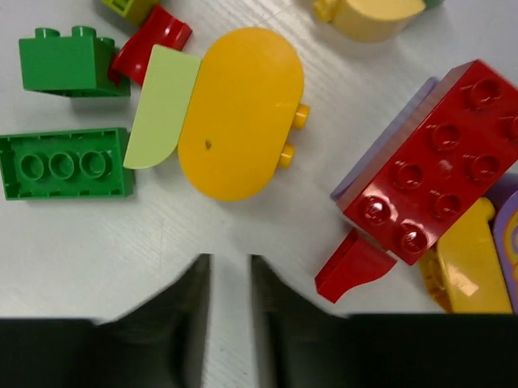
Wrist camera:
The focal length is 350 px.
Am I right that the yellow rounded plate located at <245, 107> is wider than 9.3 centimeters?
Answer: No.
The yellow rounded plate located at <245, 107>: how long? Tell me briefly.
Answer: Probably 6.2 centimeters.
